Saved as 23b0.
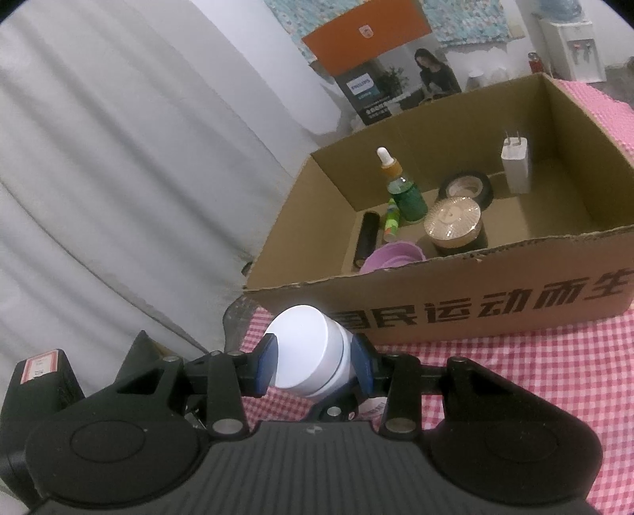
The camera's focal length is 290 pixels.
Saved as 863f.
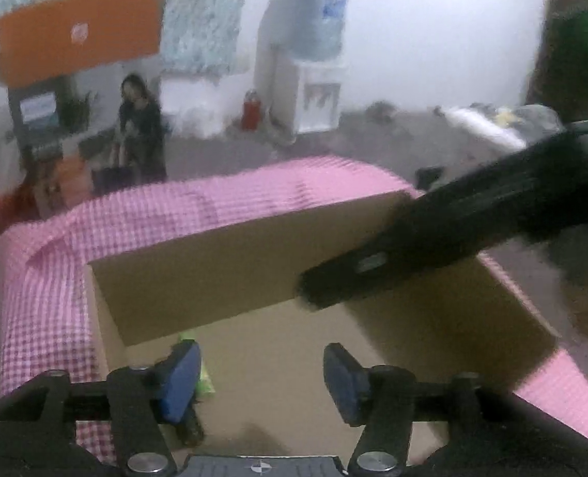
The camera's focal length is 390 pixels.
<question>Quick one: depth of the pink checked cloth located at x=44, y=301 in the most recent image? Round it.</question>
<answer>13 inches</answer>
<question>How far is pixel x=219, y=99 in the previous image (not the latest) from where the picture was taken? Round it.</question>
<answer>48 inches</answer>
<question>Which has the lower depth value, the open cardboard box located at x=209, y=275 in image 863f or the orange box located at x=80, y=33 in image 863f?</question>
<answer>The open cardboard box</answer>
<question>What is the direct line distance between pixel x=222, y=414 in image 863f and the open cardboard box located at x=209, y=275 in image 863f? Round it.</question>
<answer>5 inches</answer>
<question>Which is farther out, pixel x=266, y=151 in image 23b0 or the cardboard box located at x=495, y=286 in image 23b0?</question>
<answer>Pixel x=266, y=151 in image 23b0</answer>
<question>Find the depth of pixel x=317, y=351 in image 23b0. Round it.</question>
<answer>5 inches</answer>
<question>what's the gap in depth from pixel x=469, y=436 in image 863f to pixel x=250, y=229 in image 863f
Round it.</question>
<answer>10 inches</answer>
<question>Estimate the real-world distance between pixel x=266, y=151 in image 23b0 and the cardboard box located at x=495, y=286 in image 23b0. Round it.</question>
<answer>58 inches</answer>
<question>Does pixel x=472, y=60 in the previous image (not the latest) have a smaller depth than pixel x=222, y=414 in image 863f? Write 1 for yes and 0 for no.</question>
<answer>0</answer>
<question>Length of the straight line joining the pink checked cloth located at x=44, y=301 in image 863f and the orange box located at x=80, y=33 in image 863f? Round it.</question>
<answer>30 inches</answer>
